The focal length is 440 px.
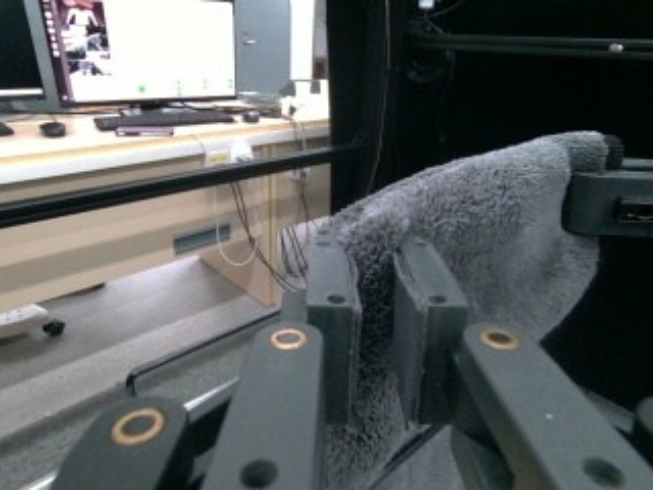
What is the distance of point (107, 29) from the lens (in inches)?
55.07

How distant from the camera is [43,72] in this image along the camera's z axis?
136.7 cm

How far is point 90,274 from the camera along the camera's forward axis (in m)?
1.30

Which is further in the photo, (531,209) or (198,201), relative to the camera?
(198,201)

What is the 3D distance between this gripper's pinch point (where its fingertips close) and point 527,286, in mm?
92

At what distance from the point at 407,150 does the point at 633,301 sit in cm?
75.7

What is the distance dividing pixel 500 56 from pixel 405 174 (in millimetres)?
447

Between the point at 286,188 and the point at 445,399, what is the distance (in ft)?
5.31

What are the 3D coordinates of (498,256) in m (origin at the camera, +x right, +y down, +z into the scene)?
(0.061, 0.004, 0.157)

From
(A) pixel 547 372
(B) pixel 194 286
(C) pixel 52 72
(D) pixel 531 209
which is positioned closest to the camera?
(A) pixel 547 372

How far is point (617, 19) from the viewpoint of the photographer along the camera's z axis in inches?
38.18

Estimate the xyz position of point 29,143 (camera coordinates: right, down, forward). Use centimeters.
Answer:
(-77.9, -26.5, 114.8)

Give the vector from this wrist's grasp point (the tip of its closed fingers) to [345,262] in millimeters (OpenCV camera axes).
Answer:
(-5, -4, -17)

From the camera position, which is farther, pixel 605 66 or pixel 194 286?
pixel 194 286

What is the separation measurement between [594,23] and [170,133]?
3.820 feet

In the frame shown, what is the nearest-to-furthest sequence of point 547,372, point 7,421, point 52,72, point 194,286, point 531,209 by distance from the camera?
point 547,372 < point 531,209 < point 7,421 < point 52,72 < point 194,286

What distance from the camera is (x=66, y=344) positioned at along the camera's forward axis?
5.112 ft

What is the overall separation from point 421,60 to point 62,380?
1509mm

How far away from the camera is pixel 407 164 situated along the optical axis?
4.809 ft

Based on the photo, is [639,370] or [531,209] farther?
[639,370]

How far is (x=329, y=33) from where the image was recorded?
4.033 feet

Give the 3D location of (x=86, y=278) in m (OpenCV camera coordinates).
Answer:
(-0.706, 0.099, 1.294)

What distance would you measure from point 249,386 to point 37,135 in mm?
1453

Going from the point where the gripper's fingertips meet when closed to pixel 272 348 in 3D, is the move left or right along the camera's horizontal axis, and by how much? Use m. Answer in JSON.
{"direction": "left", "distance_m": 0.017}

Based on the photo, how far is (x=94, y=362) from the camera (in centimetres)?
148.1

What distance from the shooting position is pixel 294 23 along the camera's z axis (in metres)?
4.96

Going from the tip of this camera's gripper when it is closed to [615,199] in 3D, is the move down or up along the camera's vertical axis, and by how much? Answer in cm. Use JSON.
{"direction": "up", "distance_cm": 2.5}
